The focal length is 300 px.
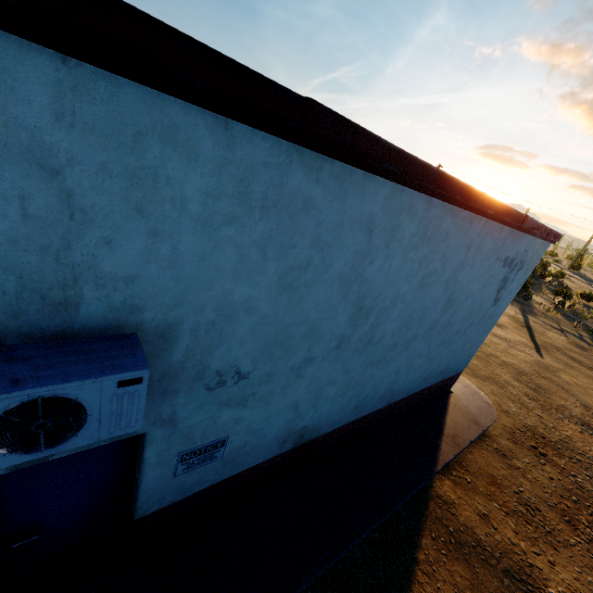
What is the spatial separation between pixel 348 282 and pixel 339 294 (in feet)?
0.54

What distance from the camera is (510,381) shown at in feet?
35.7

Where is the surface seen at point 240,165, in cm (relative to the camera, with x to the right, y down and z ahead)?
(-36, -85, 192)

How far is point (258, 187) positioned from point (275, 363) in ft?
6.24

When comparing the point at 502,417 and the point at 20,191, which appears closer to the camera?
the point at 20,191

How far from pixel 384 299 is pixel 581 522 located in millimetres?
6986

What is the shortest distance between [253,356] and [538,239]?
6.90m

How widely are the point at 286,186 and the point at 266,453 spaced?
3.67 meters

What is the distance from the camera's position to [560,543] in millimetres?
5555

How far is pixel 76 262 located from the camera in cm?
167

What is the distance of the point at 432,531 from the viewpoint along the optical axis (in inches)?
197

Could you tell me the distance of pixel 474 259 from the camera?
4.96 m

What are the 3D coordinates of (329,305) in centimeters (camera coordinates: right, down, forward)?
(36, 10, 326)

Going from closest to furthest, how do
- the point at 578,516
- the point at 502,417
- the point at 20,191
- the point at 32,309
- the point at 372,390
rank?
the point at 20,191
the point at 32,309
the point at 372,390
the point at 578,516
the point at 502,417

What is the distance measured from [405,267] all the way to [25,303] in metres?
3.62

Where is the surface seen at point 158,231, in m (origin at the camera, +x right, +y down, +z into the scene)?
(-0.85, -0.41, 1.84)

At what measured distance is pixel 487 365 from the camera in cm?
1153

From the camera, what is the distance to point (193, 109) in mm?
1620

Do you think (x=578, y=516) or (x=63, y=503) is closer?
(x=63, y=503)

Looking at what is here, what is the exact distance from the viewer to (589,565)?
532cm

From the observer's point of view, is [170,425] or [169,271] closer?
[169,271]

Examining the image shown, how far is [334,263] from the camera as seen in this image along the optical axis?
2949 millimetres

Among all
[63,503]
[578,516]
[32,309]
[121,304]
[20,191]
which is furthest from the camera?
[578,516]
